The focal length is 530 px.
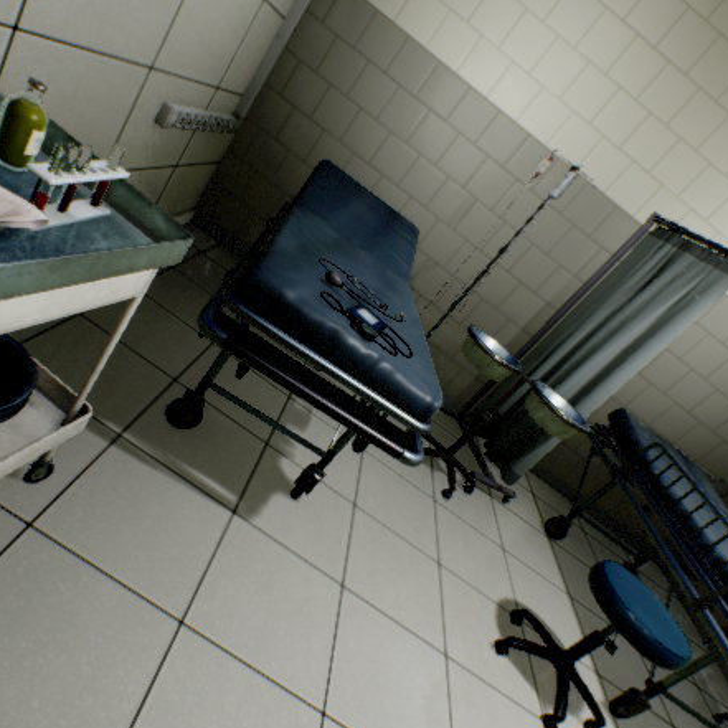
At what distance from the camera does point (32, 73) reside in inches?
58.7

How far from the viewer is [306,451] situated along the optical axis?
254cm

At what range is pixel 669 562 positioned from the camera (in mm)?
2623

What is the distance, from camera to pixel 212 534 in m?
1.76

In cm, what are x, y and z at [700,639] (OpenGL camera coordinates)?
(237, -197, -401)

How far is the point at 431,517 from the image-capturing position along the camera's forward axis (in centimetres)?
284

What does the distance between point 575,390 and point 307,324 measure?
7.54 feet

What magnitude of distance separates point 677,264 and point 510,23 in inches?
69.3

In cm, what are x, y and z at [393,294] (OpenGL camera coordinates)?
(12, 31, -243)

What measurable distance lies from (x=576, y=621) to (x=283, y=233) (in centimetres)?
260

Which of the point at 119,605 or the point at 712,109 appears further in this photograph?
the point at 712,109

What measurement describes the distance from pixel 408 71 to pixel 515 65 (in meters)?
0.66

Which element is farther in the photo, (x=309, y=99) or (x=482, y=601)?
(x=309, y=99)

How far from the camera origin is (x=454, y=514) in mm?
3038

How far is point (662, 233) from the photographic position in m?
3.39

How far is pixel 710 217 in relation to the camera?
12.1 ft

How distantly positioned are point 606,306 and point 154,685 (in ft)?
10.3

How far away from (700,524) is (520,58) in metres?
2.84

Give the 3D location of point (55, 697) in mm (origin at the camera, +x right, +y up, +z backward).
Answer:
(-694, -747, -1111)

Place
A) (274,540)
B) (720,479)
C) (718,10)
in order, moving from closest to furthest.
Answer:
(274,540) < (718,10) < (720,479)

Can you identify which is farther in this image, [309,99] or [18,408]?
[309,99]

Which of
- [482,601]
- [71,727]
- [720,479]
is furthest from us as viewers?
[720,479]

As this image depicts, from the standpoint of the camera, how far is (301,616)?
175 cm
